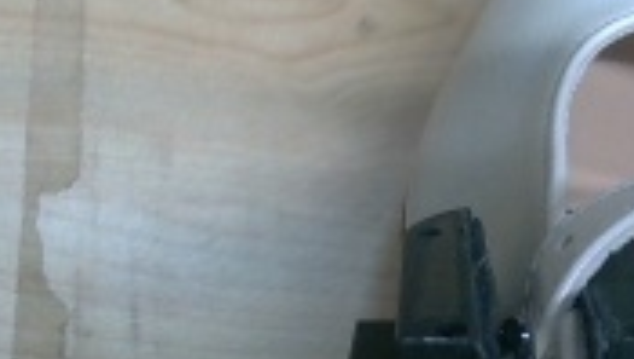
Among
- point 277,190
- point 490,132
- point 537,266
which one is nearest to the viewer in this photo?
point 537,266

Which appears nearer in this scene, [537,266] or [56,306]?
[537,266]

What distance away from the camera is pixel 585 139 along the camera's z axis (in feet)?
0.55

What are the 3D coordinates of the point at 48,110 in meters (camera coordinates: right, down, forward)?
(-0.051, -0.013, 0.166)

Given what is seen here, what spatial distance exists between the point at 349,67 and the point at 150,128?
44 mm

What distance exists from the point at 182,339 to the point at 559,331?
0.08 metres

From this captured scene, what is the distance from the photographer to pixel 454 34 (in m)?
0.18

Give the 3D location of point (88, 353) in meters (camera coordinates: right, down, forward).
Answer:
(-0.040, 0.031, 0.146)

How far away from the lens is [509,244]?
11.9cm

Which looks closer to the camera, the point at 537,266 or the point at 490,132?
the point at 537,266

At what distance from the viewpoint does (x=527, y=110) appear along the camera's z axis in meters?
0.14

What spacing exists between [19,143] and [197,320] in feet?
0.16

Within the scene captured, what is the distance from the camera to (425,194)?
0.15 metres

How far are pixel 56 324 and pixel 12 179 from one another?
3.0 cm

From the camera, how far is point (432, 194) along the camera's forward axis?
0.479ft

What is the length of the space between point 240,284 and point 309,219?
19 millimetres

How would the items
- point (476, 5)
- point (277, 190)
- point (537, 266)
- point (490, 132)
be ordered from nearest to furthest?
point (537, 266) → point (490, 132) → point (277, 190) → point (476, 5)

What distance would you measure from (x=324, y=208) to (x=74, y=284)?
4.9 cm

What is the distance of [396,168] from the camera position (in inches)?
6.61

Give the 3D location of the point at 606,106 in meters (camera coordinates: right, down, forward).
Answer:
(0.065, -0.016, 0.171)

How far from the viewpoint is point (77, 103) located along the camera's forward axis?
16.7cm

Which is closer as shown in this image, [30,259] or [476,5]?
[30,259]

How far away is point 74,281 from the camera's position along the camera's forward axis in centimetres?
15.2
